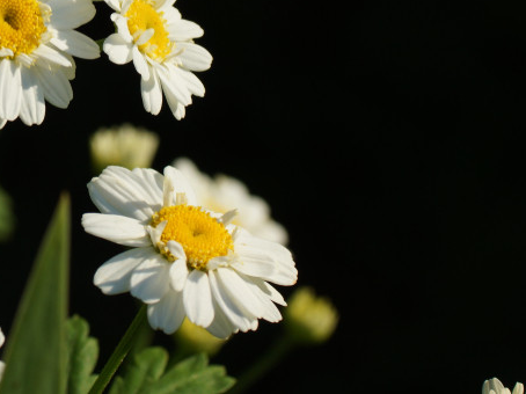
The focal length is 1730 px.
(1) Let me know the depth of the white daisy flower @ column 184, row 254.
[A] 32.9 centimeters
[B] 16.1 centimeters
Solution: [B]
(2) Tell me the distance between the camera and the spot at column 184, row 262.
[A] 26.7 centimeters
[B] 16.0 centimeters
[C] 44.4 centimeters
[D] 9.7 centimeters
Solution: [B]
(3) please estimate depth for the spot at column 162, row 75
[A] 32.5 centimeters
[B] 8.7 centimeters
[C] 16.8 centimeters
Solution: [C]
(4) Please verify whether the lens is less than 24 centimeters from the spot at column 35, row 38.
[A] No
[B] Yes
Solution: [B]
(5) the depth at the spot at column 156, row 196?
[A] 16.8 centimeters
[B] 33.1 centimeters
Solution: [A]
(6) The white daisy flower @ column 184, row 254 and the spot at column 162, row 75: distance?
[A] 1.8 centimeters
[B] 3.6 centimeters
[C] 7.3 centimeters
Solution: [A]
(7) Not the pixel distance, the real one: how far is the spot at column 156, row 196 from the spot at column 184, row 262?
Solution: 0.9 centimeters
